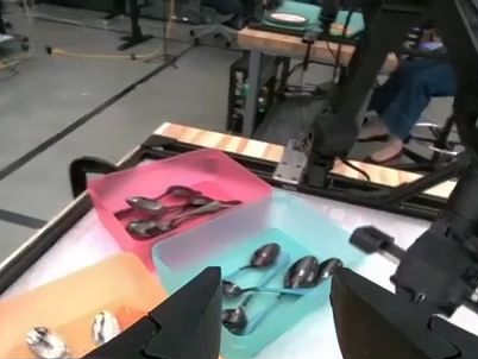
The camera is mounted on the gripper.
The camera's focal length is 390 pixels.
Is the fingertip distance to the orange tray at (114, 287) shorter than 60 cm? Yes or no? Answer: yes
